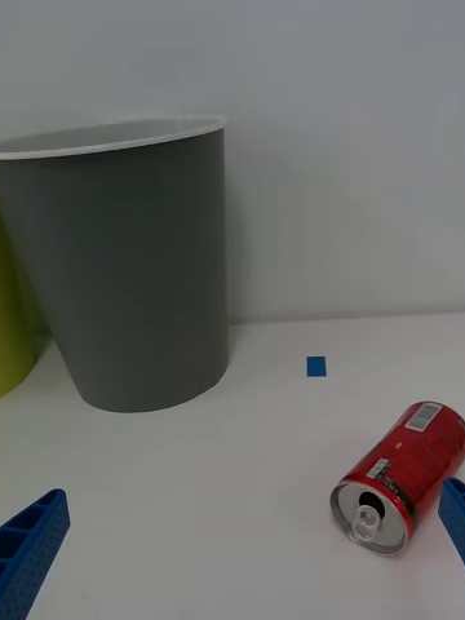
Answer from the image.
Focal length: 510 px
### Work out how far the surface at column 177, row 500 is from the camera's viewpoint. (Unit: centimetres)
35.8 centimetres

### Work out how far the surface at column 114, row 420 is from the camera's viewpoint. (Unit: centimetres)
45.5 centimetres

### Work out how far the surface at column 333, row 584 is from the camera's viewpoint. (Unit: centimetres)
28.4 centimetres

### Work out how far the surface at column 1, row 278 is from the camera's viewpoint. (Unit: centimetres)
49.5 centimetres

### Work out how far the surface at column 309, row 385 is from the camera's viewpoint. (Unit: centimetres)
47.5 centimetres

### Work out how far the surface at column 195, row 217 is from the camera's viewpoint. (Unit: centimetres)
40.8 centimetres

